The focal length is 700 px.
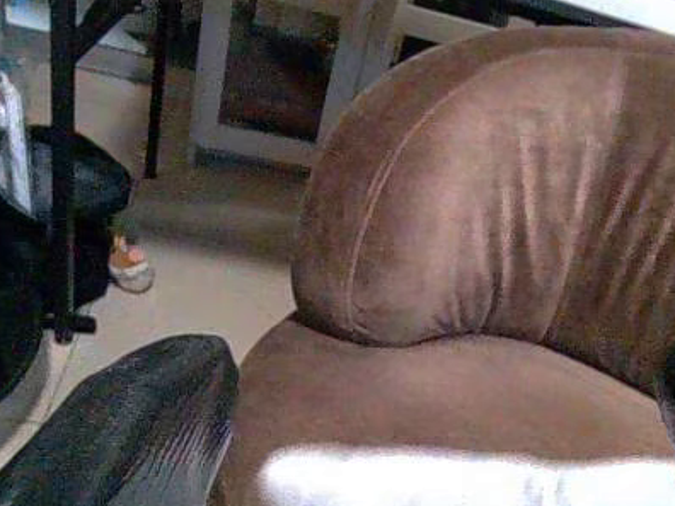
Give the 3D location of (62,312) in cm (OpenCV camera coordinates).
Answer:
(-43.6, 9.7, 115.6)

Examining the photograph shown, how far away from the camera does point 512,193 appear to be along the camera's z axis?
2.437 ft

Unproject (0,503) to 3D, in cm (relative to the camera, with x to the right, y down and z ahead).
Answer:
(-3.0, 2.2, 6.4)

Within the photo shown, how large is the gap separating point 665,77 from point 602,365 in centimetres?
33.8

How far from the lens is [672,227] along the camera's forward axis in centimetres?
74.9

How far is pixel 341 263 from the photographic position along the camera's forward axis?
697mm

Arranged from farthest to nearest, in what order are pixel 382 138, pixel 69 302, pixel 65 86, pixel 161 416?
pixel 69 302 → pixel 65 86 → pixel 382 138 → pixel 161 416

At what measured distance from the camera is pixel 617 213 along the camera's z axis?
0.76m

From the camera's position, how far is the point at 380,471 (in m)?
0.58

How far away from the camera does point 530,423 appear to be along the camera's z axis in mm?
679

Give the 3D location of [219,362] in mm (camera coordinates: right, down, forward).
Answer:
(-16, 15, 100)

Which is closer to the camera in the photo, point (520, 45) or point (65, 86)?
point (520, 45)

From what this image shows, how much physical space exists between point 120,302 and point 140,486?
128.4 centimetres

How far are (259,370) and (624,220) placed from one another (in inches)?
16.93

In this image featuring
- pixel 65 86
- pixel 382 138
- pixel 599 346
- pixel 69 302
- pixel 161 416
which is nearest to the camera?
pixel 161 416

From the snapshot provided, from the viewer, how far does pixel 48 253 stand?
1122 mm

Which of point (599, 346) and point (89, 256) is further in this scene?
point (89, 256)

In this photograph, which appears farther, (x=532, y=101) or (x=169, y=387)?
(x=532, y=101)

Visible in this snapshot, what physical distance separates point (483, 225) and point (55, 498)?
0.70 metres

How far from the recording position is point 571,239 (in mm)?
776

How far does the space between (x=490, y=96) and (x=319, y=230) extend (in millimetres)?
223

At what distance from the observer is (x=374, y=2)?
1.54 m

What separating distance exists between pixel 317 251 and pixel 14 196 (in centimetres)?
63.5
